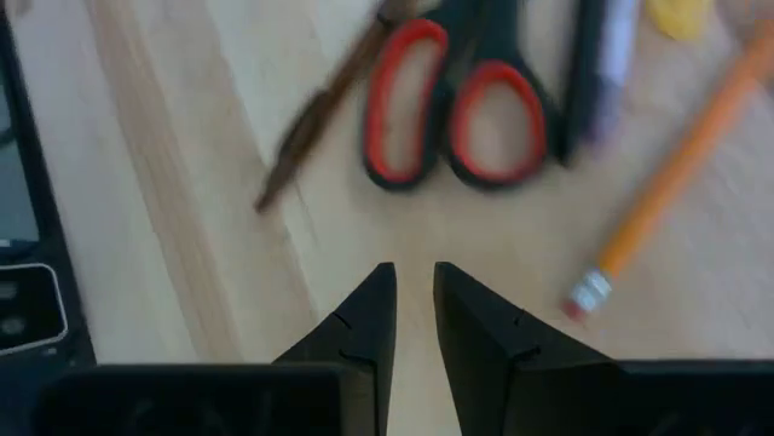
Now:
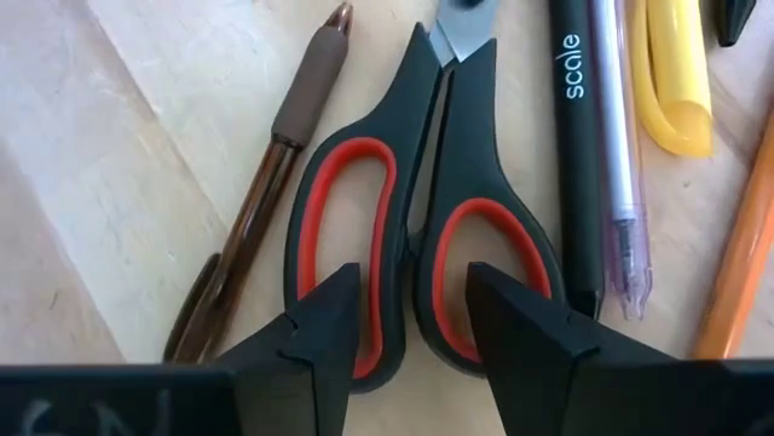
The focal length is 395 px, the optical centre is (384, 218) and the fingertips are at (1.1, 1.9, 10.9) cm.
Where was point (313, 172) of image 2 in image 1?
[389, 45]
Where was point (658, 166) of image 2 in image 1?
[655, 44]
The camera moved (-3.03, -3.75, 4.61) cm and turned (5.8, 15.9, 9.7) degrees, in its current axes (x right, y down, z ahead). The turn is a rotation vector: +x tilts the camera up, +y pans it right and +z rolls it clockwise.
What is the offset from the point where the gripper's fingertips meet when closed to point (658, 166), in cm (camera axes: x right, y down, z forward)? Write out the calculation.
In image 1: (655, 44)
Lens distortion: small
Corrected for the turn = (655, 44) rotated by (-5.8, -15.9, -9.7) degrees = (487, 80)
Disparity in x = 487 − 658 = -171 px
Pixels from centre = 487 − 384 = 103 px
Depth = (focal length × move right − pixels from centre × move ahead) / disparity = (395 × (-3.03) − 103 × 4.61) / (-171) = (-1196.85 − 474.83) / (-171) = -1671.68 / (-171) = 9.8 cm
Right of the camera = (x − centre x) × depth / focal length = (658 − 384) × 9.8 / 395 = 6.8 cm
Down from the camera = (y − centre y) × depth / focal length = (166 − 218) × 9.8 / 395 = -1.3 cm
Offset = (right, down, depth) − fingertips = (6.8, -1.3, 9.8) − (1.1, 1.9, 10.9) = (5.7, -3.2, -1.1) cm
Between the fingers? no
